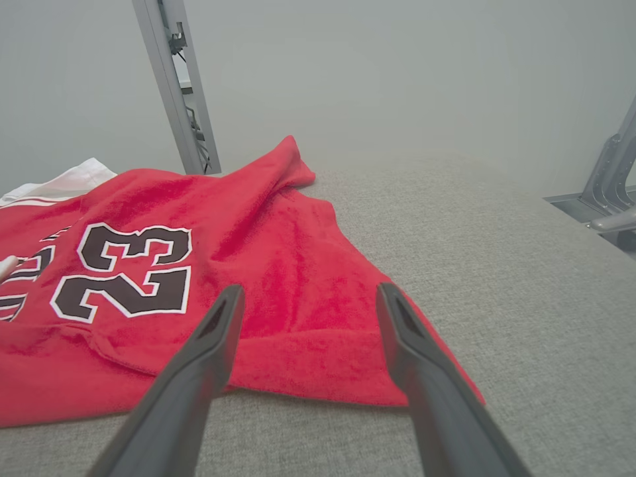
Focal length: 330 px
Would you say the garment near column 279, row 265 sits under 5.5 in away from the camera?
No.
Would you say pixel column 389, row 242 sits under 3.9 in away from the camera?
No.
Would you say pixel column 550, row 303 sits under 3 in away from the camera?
No.
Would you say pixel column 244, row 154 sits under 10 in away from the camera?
No.
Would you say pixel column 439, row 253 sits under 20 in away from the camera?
Yes.
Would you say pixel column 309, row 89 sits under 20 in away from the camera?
No.
